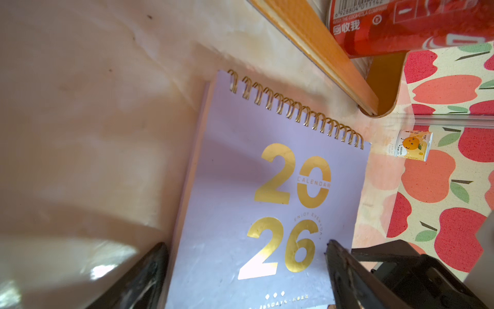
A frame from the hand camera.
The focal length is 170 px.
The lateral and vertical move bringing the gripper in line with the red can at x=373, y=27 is 9.7 cm to the right and 10.8 cm up.
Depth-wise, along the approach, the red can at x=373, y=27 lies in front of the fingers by 9.3 cm.
